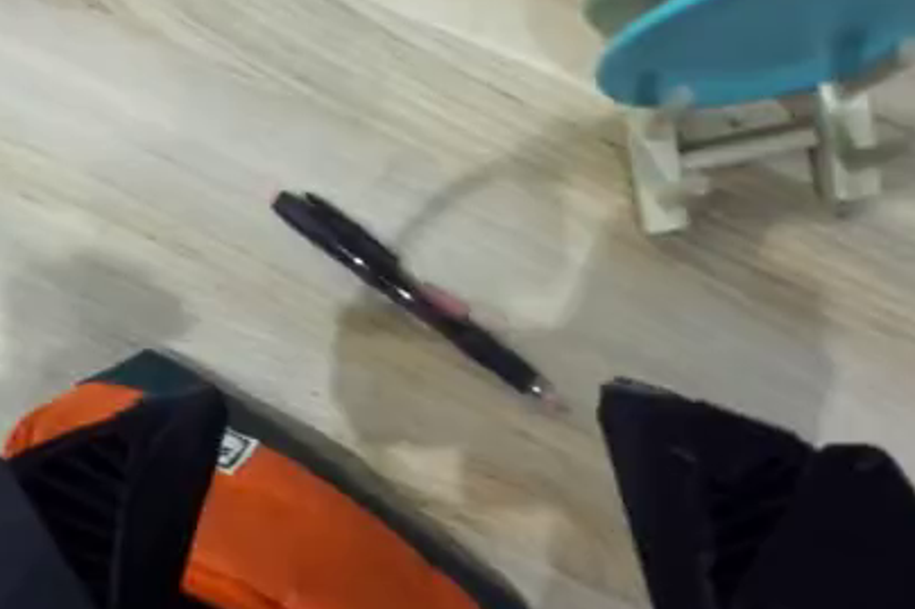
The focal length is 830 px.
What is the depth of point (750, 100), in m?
0.306
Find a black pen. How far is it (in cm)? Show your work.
Location: (408, 293)
Endpoints: (281, 193), (549, 394)
Apparent size = sqrt((549 - 281)**2 + (394 - 193)**2) = 335 px
Actual size ~ 13.6 cm
Depth = focal length * actual size / apparent size = 830 * 13.6 / 335 = 33.7 cm
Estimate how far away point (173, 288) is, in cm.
35.6
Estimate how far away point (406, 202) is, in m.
0.337
